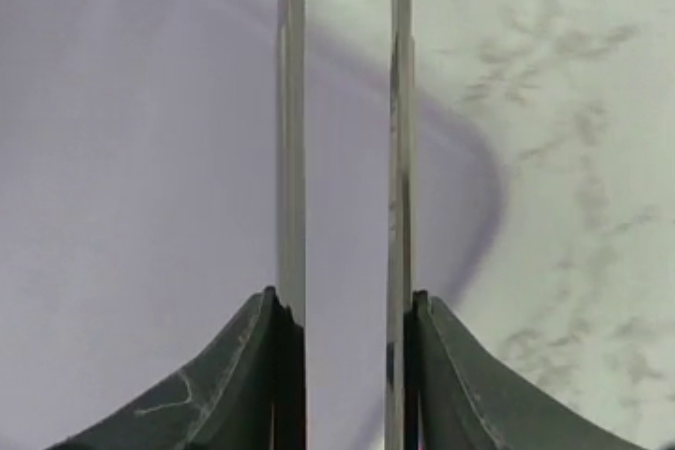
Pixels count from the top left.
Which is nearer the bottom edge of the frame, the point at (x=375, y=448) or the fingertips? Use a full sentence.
The point at (x=375, y=448) is closer to the bottom edge than the fingertips.
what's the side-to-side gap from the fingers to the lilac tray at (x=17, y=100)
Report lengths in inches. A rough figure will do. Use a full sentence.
Centering the tool tip on the lilac tray at (x=17, y=100) calls for a sideways translation of 5 inches left.
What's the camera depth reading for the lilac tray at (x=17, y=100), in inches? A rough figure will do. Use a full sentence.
The distance between the lens and the lilac tray at (x=17, y=100) is 11 inches.
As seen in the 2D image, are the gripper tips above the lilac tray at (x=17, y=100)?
No.
